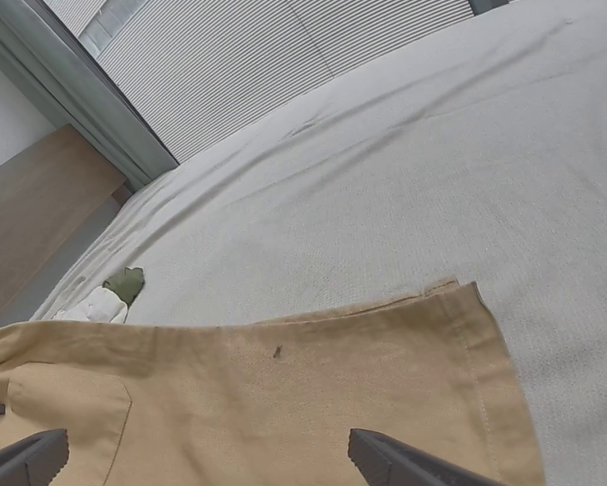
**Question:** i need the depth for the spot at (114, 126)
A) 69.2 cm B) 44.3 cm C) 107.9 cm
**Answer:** C

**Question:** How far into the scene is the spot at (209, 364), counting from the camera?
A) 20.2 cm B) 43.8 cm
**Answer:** A

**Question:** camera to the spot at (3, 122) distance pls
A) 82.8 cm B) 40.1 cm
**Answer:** A

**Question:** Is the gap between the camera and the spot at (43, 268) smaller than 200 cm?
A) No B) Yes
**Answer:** B

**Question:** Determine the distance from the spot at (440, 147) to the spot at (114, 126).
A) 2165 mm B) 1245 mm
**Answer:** B

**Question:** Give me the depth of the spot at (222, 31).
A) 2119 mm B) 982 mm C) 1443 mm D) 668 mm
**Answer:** B

